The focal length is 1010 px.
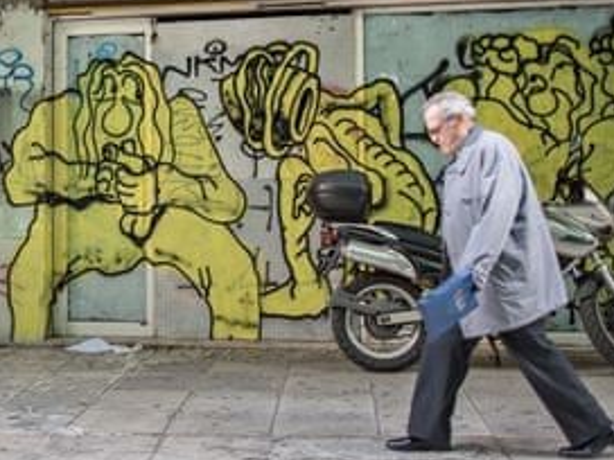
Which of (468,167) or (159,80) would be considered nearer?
(468,167)

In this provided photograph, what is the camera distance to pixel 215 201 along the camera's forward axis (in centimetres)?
884

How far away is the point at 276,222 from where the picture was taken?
8802mm

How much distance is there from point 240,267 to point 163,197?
917 millimetres

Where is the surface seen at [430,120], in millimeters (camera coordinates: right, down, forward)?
(634, -574, 5420)

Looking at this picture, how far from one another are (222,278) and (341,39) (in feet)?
7.62

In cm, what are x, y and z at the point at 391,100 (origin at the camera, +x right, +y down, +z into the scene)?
(71, -112, 884)

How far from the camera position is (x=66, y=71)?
8944 millimetres

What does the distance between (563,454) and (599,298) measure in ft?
8.44

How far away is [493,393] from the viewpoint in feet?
23.3

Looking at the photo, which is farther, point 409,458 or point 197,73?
point 197,73

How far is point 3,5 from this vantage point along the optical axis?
8.75 m

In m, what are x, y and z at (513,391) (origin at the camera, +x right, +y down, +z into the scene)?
(1.39, 1.09, 7.19)

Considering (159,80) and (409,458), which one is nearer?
(409,458)

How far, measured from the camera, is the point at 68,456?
5.30 metres

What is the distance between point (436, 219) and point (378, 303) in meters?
1.36

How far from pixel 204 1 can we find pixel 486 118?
2612 millimetres

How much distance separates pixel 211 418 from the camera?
20.4ft

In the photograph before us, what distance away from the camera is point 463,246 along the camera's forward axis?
5.34m

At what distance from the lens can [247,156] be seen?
348 inches

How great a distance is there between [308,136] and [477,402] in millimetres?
2979
